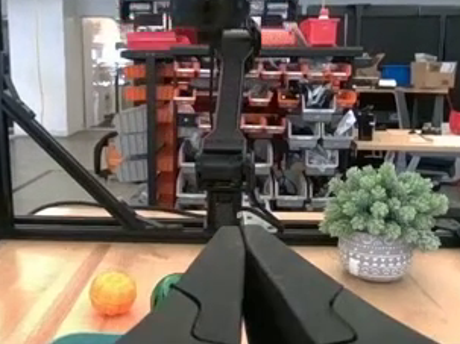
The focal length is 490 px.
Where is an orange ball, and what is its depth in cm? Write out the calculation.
Location: (110, 294)
Opposite edges: (113, 270), (113, 317)
Size in the image = 317 - 270 = 47 px
True size ≈ 5.0 cm
Distance from the camera = focal length · true size / size in the image = 490 · 5.0 / 47 = 52.1 cm
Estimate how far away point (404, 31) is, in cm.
366.6
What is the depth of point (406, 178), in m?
0.60
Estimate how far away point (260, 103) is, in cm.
222.6
